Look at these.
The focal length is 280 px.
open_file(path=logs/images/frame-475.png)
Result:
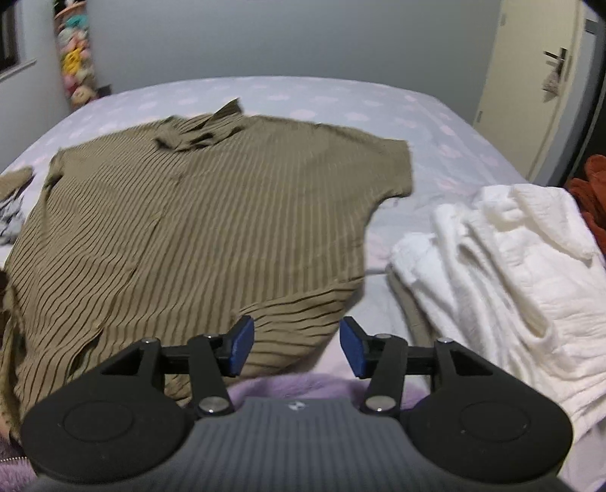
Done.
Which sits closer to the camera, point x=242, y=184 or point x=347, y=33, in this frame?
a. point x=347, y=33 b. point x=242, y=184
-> b
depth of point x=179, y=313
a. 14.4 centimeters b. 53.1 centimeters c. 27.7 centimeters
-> c
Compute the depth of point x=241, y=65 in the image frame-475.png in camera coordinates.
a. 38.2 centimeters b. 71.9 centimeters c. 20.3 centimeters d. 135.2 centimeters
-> d
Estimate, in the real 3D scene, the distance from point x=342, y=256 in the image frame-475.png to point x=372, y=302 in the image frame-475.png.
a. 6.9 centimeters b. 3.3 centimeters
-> a
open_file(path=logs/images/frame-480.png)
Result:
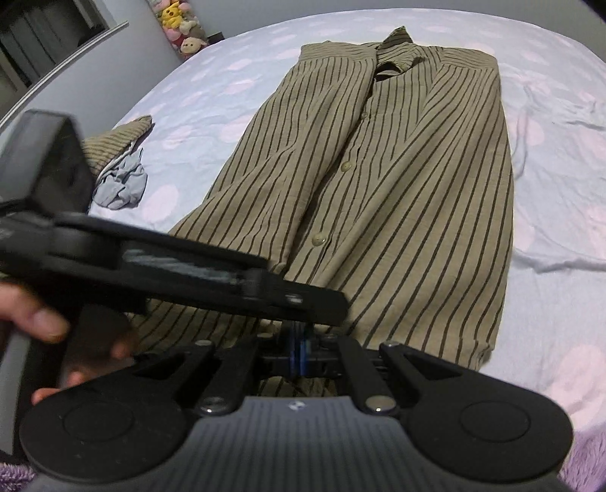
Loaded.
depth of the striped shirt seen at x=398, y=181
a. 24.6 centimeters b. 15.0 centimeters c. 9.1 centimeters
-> a
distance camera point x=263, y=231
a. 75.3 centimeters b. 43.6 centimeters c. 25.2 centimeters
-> c
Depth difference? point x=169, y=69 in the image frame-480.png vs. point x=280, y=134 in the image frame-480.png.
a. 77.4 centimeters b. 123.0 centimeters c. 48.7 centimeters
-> b
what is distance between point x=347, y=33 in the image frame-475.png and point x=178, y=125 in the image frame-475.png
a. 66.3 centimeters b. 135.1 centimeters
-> b
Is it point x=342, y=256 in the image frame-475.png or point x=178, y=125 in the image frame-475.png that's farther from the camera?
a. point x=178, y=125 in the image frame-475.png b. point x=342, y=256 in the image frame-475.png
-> a
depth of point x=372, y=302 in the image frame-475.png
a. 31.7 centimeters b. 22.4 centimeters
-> a
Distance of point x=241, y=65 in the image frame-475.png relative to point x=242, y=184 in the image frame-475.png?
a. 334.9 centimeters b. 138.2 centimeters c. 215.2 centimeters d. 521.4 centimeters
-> b
